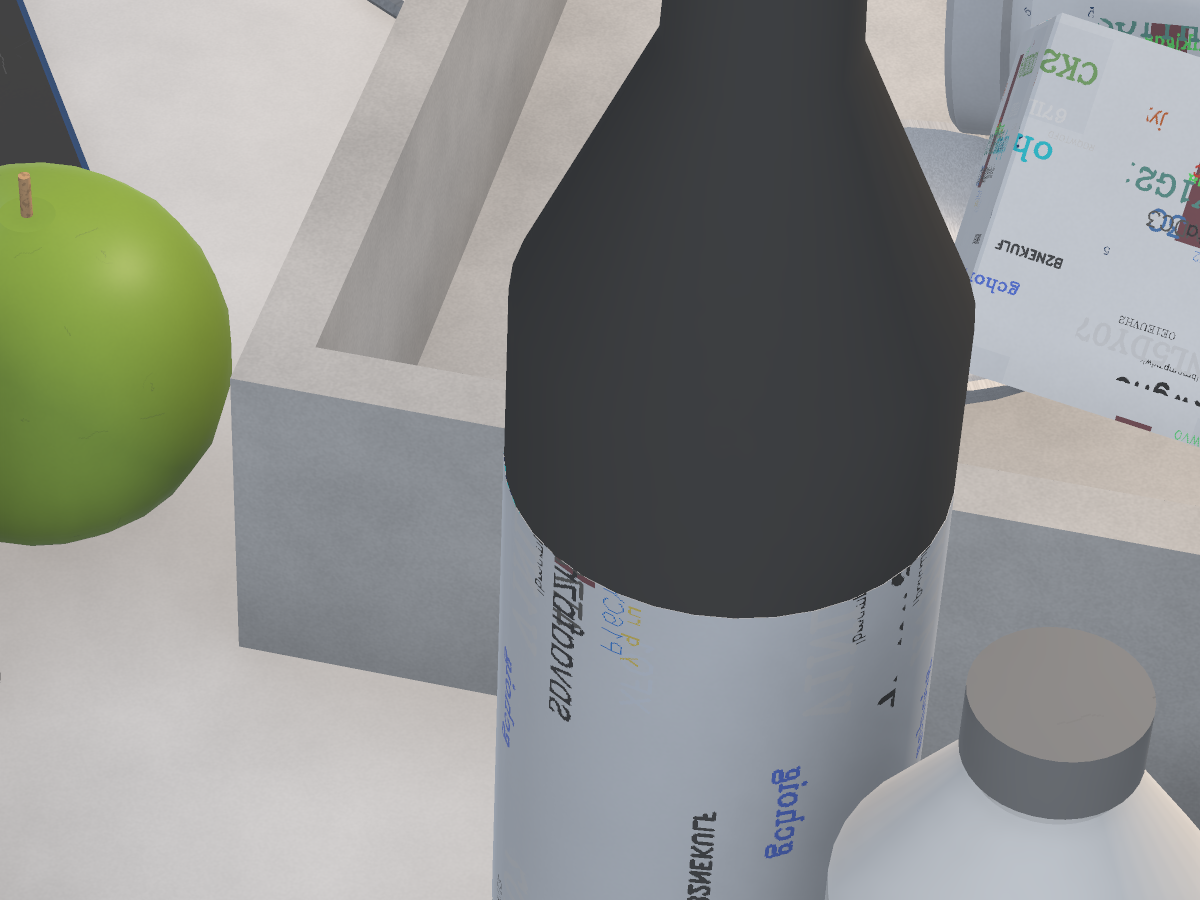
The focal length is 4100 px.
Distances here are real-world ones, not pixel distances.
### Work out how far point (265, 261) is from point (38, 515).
Approximately 5.1 inches.

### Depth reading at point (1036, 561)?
Approximately 31.4 inches.

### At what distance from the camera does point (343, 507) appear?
Approximately 32.7 inches.

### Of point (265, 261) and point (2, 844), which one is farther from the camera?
Point (265, 261).

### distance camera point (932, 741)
Approximately 32.9 inches.

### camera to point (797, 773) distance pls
Approximately 27.1 inches.

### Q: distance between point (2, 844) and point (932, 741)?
Approximately 7.4 inches.

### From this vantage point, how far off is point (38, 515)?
Approximately 33.5 inches.

